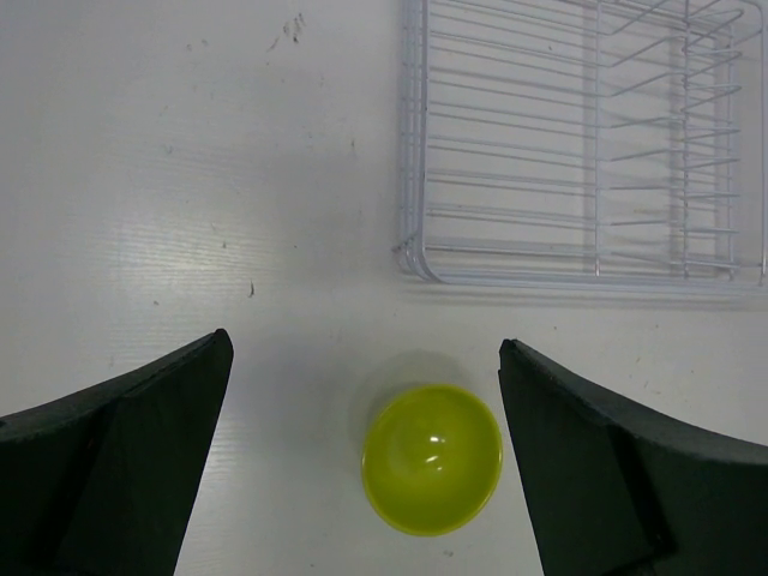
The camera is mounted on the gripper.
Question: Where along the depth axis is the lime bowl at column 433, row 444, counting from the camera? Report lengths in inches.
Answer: I'd say 15.3in.

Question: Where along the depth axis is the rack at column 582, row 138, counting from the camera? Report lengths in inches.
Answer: I'd say 18.0in.

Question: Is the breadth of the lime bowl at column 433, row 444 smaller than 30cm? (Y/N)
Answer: Y

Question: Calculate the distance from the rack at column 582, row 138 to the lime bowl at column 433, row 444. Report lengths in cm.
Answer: Around 32.4cm.

